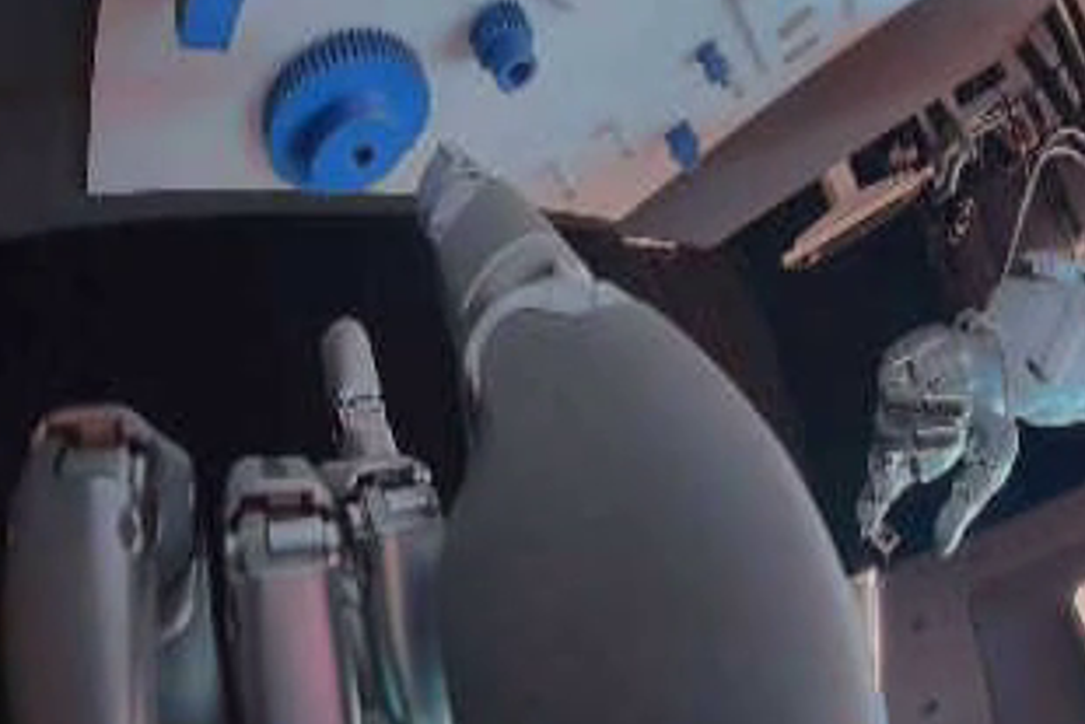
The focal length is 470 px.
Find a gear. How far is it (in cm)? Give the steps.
Location: (348, 106)
Opposite edges: (346, 33), (346, 190)
Apparent span = 190 − 33 = 157 px
Physical span ≈ 4.6 cm
Depth = focal length × physical span / apparent span = 470 × 4.6 / 157 = 13.8 cm
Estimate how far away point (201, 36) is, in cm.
8.1
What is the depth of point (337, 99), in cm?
13.9
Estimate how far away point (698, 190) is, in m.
0.417
